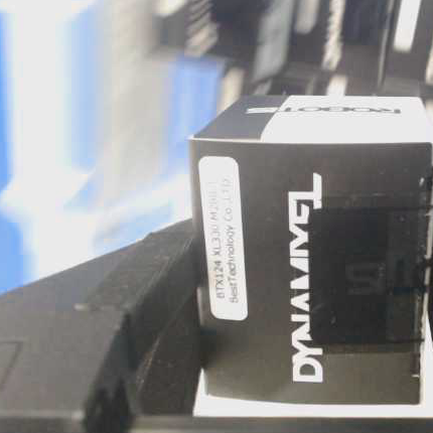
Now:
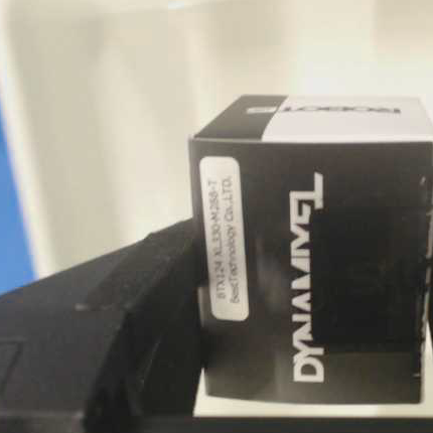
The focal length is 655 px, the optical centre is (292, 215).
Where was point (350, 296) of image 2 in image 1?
moved
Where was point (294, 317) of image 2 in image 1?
moved
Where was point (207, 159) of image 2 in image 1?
moved
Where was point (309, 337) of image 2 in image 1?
moved
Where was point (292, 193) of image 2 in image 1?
moved
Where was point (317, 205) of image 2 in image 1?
moved
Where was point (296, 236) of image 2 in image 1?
moved
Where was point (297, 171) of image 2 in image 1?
moved
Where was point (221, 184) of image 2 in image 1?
moved
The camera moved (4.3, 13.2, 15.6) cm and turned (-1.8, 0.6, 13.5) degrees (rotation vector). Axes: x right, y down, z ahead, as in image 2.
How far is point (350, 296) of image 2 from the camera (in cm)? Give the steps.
Match in image 1: it moved, so can't triangulate
Depth by eye ≈ 13.1 cm
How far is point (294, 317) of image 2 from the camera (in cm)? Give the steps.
Match in image 1: it moved, so can't triangulate
Depth by eye ≈ 13.4 cm
